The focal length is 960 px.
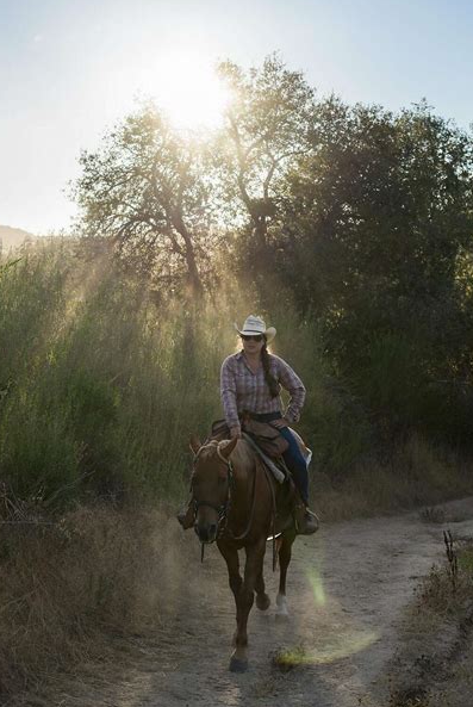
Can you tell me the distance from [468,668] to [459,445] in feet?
60.1

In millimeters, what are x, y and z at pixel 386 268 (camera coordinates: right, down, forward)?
(4172, -2352, 26537)

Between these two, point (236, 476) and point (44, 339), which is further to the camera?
point (44, 339)

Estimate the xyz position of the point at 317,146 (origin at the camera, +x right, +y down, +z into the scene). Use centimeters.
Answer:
(236, -605, 2789)

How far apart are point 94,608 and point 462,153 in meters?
31.6

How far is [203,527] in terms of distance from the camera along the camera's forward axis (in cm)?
729

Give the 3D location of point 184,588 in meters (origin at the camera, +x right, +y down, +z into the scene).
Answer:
(-0.56, 2.52, 10.31)

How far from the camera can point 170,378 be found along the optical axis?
1470 cm

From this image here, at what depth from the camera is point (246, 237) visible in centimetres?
2815

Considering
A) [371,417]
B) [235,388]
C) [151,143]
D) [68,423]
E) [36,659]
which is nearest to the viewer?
[36,659]

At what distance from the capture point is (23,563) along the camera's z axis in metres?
8.34

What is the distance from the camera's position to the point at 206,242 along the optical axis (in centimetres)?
2843

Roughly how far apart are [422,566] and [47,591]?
591cm

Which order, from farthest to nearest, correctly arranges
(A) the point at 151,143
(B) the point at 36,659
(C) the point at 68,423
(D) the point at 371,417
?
(A) the point at 151,143 → (D) the point at 371,417 → (C) the point at 68,423 → (B) the point at 36,659

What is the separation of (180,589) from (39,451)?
219 cm

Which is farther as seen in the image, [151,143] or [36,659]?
[151,143]

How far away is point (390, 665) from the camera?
7643 millimetres

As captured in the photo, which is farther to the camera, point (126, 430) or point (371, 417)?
point (371, 417)

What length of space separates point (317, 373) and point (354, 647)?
38.7 feet

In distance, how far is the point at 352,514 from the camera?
56.0 feet

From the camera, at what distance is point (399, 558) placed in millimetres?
13166

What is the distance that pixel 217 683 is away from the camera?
742 centimetres

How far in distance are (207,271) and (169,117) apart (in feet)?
15.2
